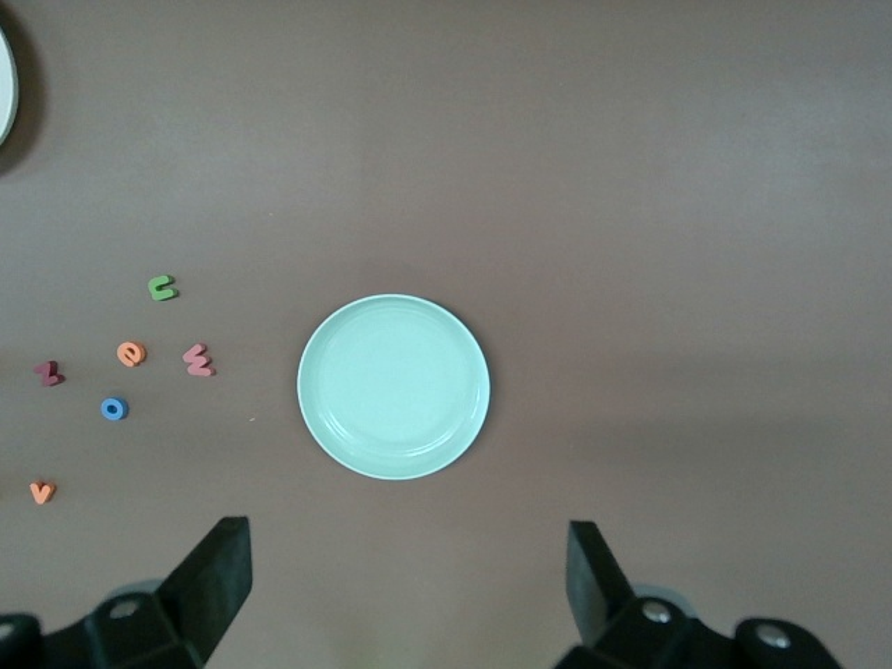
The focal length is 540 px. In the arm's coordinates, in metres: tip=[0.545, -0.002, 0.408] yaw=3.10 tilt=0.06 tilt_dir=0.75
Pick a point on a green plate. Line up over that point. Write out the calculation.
Green plate: at (393, 386)
Where the gripper would land: (451, 333)
Offset right in the picture ~ -0.062 m
Offset up in the picture ~ -0.058 m
Picture right, in the arm's axes = (cos(yaw), sin(yaw)) = (cos(3.10), sin(3.10)) = (-0.999, 0.042)
Picture up, in the arm's axes = (-sin(yaw), cos(yaw)) = (-0.042, -0.999)
Move = offset right * picture right + offset up * picture up = -0.062 * (-0.999, 0.042) + (-0.058) * (-0.042, -0.999) = (0.064, 0.055) m
Target = tip + move = (0.545, -0.002) + (0.064, 0.055) = (0.609, 0.053) m
Length of the move = sqrt(0.064**2 + 0.055**2) = 0.084 m
Lined up before moving (within 0.02 m)? 0.084 >= 0.02, so no
